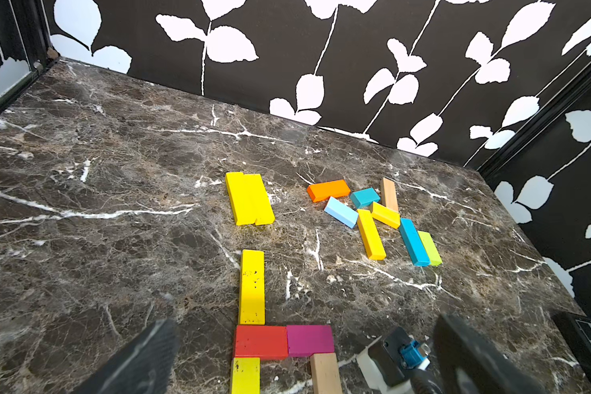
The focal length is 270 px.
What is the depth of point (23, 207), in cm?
31.4
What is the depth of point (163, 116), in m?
0.50
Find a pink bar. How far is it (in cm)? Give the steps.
Position in the image: (311, 338)
Endpoints: (287, 341), (332, 339)
Size in the image = sqrt((332 - 287)^2 + (341 - 339)^2) = 45 px
Real size: about 5.7 cm
Depth = focal length * real size / size in the image = 270 * 5.7 / 45 = 34.2 cm
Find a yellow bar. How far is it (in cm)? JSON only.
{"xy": [252, 258], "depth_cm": 36.3}
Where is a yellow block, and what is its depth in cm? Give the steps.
Position in the image: (369, 234)
Endpoints: (360, 208), (378, 259)
Size in the image = sqrt((378 - 360)^2 + (259 - 208)^2) = 54 px
Real size: about 9.4 cm
Depth = focal length * real size / size in the image = 270 * 9.4 / 54 = 47.0 cm
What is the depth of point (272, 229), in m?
0.42
